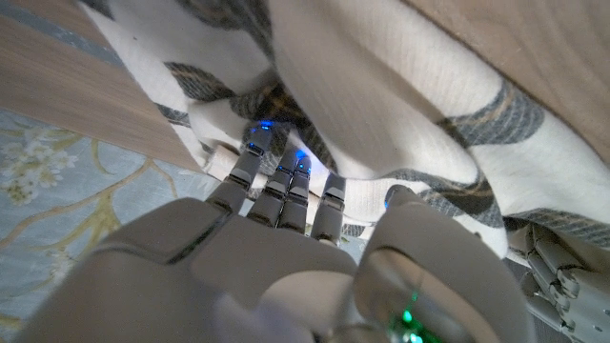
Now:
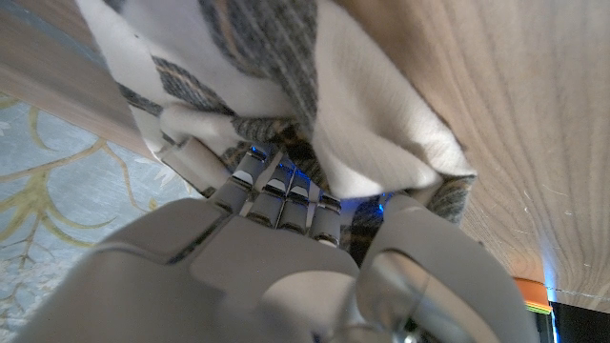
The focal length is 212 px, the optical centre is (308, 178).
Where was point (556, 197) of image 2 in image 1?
out of view
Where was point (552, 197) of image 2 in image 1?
out of view
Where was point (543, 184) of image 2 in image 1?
out of view
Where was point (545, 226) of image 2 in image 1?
out of view
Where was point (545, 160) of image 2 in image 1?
out of view
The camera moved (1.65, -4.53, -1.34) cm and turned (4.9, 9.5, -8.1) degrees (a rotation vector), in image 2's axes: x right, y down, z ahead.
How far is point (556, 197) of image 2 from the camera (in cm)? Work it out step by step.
Same point in image 1: out of view, so can't triangulate
Estimated depth ≈ 16.5 cm
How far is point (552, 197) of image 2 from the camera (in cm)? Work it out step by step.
Same point in image 1: out of view, so can't triangulate
Estimated depth ≈ 16.5 cm
